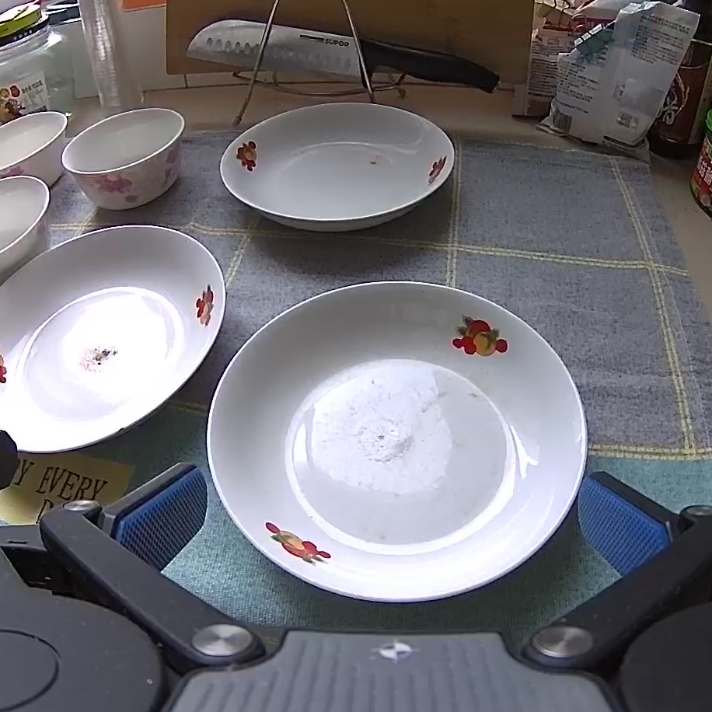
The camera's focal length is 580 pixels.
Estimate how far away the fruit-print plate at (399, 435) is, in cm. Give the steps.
Actual size ≈ 17.6 cm
Edges: (207, 441), (585, 441)
Size in the image = 585 - 207 = 378 px
Distance from the camera = focal length * actual size / size in the image = 580 * 17.6 / 378 = 27.0 cm
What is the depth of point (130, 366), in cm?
31.5
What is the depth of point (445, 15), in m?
0.459
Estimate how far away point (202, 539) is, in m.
0.252
